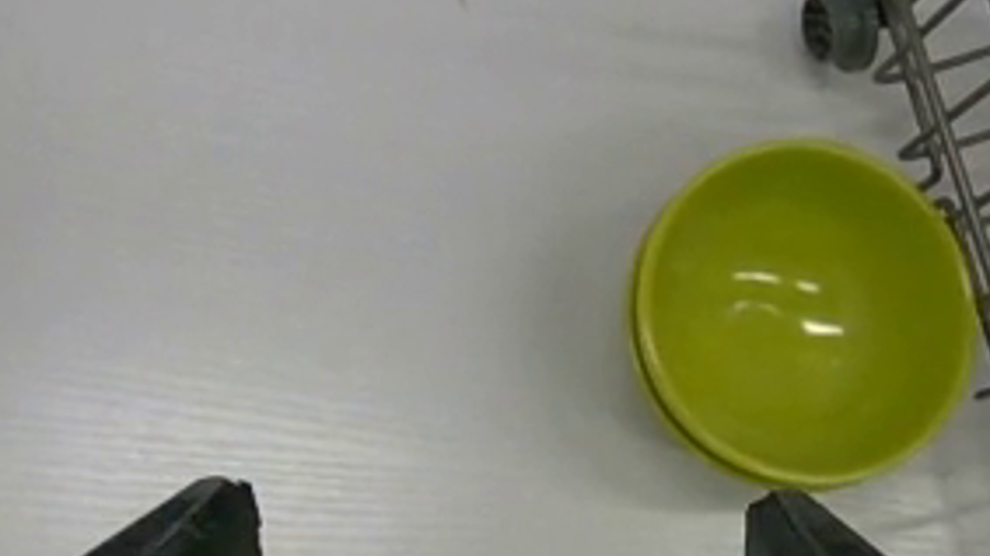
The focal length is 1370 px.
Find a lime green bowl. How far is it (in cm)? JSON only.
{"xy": [802, 309], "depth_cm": 47.0}
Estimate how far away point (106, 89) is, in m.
0.474
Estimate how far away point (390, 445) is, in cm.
46.5
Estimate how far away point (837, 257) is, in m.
0.466
